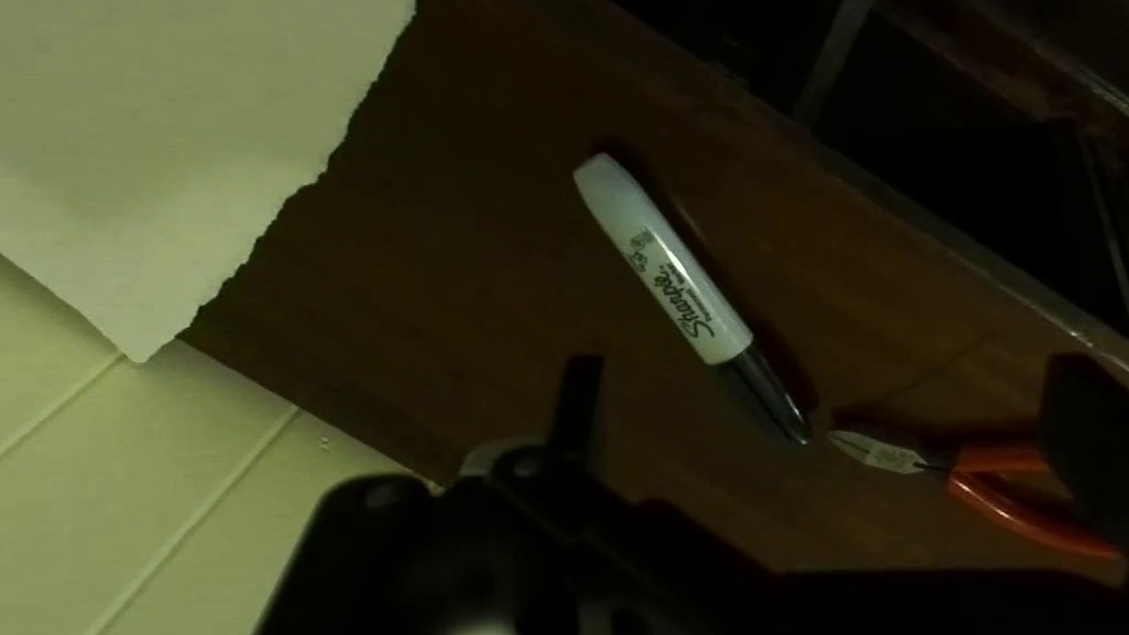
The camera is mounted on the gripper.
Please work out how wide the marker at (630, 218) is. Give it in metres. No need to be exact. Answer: Close to 0.02 metres.
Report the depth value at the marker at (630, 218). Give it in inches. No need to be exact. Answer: Depth: 11 inches.
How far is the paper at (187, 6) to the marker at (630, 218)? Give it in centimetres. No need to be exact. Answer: My estimate is 17 centimetres.
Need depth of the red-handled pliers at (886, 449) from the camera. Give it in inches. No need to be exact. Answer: The depth is 12 inches.
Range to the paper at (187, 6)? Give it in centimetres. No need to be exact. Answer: 28 centimetres or so.
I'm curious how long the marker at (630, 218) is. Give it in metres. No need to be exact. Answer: I'd guess 0.13 metres.
